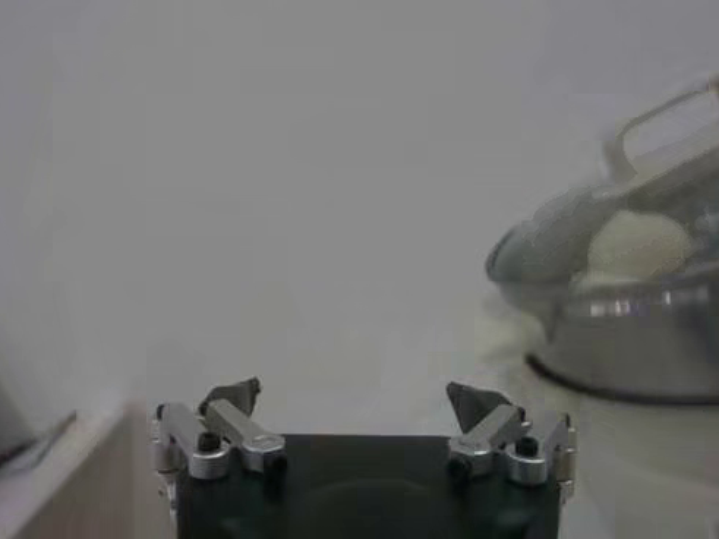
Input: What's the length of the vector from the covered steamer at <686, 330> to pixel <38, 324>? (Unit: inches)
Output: About 29 inches apart.
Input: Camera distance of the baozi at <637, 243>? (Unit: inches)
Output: Roughly 15 inches.
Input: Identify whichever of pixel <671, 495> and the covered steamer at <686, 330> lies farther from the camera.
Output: Pixel <671, 495>.
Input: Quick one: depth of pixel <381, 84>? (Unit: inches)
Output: Roughly 24 inches from the viewpoint.
